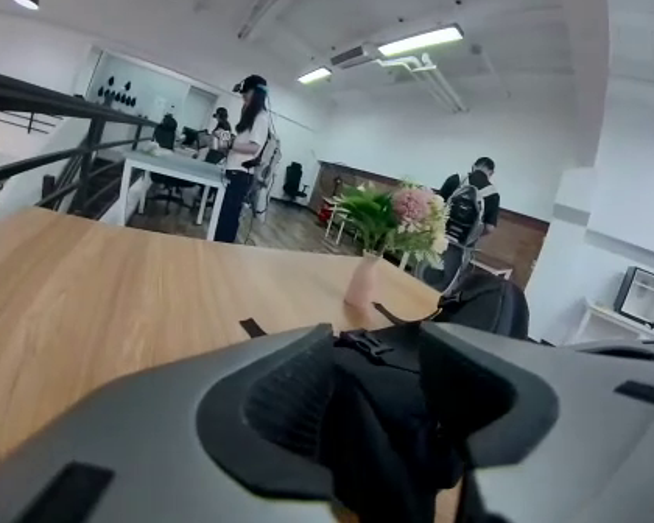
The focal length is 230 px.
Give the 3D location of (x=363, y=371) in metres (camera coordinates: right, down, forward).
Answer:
(0.022, 0.072, 0.150)

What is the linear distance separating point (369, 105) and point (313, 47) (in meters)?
1.678

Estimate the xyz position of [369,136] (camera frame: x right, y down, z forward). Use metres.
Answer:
(0.809, -2.539, 4.266)

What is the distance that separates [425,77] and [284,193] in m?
4.163

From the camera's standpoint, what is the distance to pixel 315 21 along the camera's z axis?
105.16 inches

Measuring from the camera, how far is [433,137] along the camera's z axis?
313.0cm

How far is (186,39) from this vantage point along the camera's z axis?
3.397m

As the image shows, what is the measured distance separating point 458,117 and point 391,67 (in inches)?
52.89

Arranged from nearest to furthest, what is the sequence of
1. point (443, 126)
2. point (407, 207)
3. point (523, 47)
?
point (407, 207), point (523, 47), point (443, 126)

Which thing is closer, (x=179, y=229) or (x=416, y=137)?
(x=179, y=229)

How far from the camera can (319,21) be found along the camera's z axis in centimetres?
262.3

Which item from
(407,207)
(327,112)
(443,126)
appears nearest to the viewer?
(407,207)

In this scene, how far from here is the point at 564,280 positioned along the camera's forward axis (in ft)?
5.889

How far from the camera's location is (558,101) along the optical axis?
158.5cm

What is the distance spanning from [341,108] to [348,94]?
380mm

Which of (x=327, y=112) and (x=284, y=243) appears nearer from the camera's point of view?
(x=284, y=243)

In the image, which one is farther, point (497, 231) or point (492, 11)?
point (497, 231)

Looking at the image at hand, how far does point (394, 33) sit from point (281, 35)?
8.471 ft

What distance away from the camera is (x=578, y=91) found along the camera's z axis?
0.695 metres

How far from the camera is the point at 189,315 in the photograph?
1.179 feet

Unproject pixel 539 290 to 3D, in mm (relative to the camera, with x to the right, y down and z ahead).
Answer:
(2322, 444, 2011)

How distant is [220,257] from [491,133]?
139.16 inches

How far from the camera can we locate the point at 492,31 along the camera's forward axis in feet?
4.566
